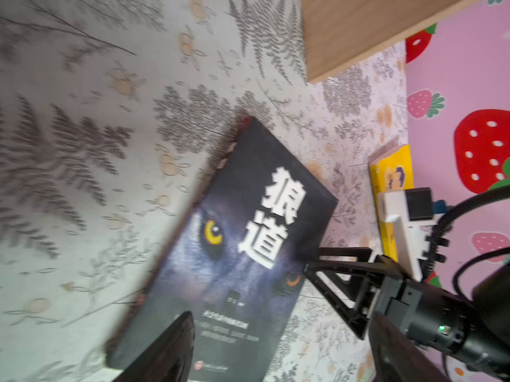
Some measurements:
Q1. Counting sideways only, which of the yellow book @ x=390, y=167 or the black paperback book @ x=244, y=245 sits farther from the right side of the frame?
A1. the black paperback book

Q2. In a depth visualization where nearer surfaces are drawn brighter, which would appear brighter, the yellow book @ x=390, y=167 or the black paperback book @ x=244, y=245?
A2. the black paperback book

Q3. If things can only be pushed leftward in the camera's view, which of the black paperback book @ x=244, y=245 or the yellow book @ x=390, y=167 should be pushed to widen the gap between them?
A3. the black paperback book

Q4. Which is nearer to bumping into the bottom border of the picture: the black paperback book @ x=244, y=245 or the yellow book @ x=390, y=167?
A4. the black paperback book

